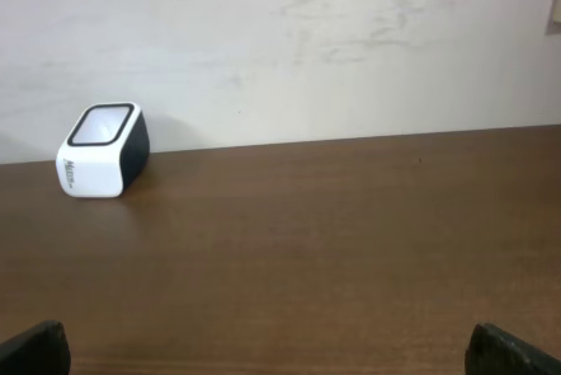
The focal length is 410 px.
**Starting from the centre of the picture, which direction leads away from the scanner, right or left?**
right

**Which direction, left or right, would you tug the scanner to get it nearer the middle of the image?**
right

